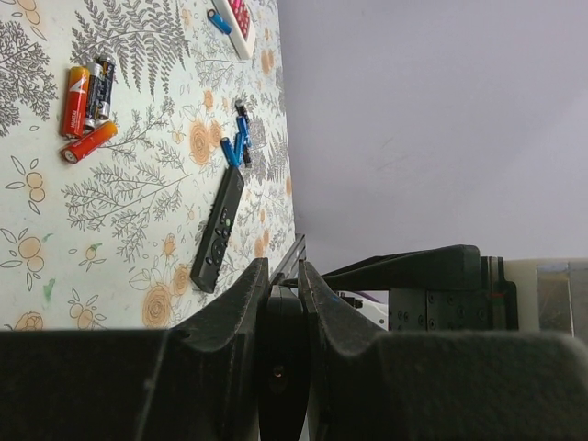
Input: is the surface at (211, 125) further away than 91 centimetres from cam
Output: no
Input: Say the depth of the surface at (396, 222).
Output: 77.8 centimetres
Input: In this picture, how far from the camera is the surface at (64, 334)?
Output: 3.4 centimetres
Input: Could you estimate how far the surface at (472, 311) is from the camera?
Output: 17.4 centimetres
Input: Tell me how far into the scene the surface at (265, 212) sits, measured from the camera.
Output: 58.5 centimetres
